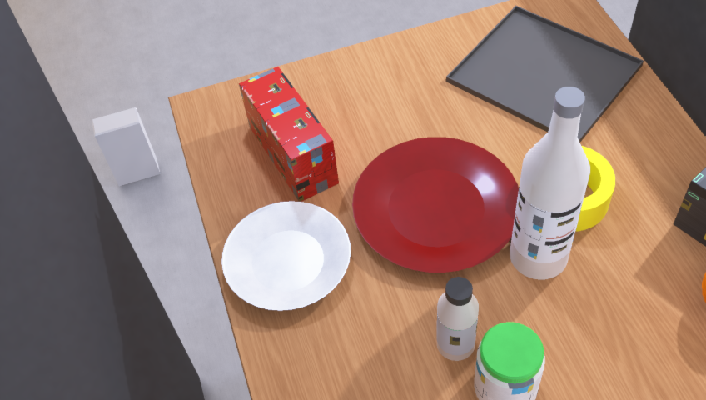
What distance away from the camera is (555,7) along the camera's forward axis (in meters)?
1.39

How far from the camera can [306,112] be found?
1.16 m

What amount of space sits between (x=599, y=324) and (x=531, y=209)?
18.4 cm

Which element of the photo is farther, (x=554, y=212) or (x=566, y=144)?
(x=554, y=212)

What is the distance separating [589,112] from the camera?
124.2cm

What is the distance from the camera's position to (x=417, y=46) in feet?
4.45

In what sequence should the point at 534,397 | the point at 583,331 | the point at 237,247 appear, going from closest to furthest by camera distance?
1. the point at 534,397
2. the point at 583,331
3. the point at 237,247

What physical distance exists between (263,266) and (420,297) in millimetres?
214

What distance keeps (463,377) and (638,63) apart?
0.60 m

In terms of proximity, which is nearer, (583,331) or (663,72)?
(583,331)

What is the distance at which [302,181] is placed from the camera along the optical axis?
1.15 meters

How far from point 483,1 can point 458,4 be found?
0.281 ft

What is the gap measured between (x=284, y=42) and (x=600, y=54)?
161.7cm

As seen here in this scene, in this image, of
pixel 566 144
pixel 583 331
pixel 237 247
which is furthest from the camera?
pixel 237 247

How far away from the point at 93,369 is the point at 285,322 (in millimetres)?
241

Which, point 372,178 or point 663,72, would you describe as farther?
point 663,72

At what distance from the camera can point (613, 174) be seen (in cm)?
111.4

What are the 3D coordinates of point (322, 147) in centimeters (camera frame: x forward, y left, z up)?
(112.1, 4.1, 7.1)

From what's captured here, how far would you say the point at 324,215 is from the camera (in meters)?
1.14

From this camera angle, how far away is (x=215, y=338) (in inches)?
83.93

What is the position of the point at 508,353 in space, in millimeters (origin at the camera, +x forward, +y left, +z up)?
(914, -170, -168)

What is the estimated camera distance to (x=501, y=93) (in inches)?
50.25

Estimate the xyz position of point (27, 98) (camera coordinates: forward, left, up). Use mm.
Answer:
(1061, 414, 129)
